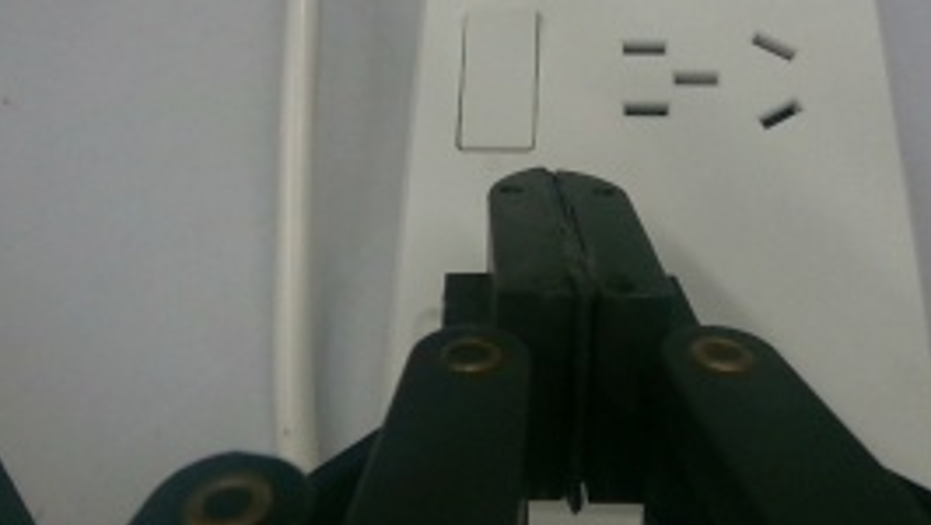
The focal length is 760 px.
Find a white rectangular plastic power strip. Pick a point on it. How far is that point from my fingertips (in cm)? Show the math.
Where the fingertips would meet: pixel (545, 232), depth ≈ 11.2 cm
White rectangular plastic power strip: pixel (652, 47), depth ≈ 13.8 cm
Forward = object depth - fingertip depth = 13.8 - 11.2 = 2.6 cm
Right of the fingertips ≈ 2.2 cm
Down from the fingertips ≈ -3.2 cm
Distance = sqrt(forward^2 + right^2 + down^2) = sqrt(2.6^2 + 2.2^2 + (-3.2)^2) = 4.7 cm
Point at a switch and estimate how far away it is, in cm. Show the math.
Pixel: (498, 47)
Opposite edges: (463, 80), (537, 80)
Span in the image = 537 - 463 = 74 px
Real span ≈ 1.3 cm
Depth = focal length * real span / span in the image = 760 * 1.3 / 74 = 13.4 cm
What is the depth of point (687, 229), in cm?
12.5
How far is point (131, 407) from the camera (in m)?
0.147
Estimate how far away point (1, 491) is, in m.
0.143
